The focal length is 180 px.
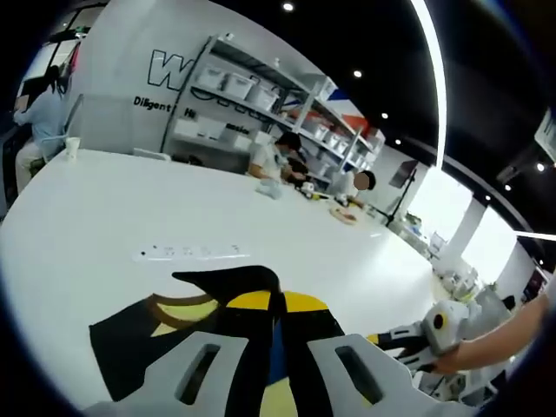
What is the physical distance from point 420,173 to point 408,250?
4.913 m

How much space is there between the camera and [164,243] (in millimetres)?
332

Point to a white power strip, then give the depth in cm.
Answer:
(191,252), 35.5 cm

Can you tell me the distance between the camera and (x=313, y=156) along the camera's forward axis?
3545 mm

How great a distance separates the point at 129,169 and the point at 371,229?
1.483 meters

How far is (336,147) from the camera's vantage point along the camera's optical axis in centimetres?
317.5

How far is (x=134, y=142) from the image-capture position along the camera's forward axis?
1.649 meters

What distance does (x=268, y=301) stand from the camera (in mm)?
90

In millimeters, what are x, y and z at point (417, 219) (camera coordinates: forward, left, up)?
(3117, -2863, -233)

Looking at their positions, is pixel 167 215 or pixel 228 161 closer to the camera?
pixel 167 215

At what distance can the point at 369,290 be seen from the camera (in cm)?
50.9

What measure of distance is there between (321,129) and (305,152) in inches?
34.70

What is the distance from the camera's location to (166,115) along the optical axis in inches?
69.35

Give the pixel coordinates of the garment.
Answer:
(139,334)

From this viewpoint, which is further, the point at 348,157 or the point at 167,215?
the point at 348,157

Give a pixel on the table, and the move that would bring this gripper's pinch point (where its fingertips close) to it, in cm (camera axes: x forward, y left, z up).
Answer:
[130, 191], offset (28.3, 44.2, 10.0)

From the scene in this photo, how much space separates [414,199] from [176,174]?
601.2 centimetres

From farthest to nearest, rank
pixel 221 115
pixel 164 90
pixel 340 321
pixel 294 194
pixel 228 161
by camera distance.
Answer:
pixel 228 161
pixel 221 115
pixel 164 90
pixel 294 194
pixel 340 321

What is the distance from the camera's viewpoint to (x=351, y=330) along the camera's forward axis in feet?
1.078

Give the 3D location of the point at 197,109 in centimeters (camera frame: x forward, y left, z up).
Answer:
(196.9, 109.0, 129.0)
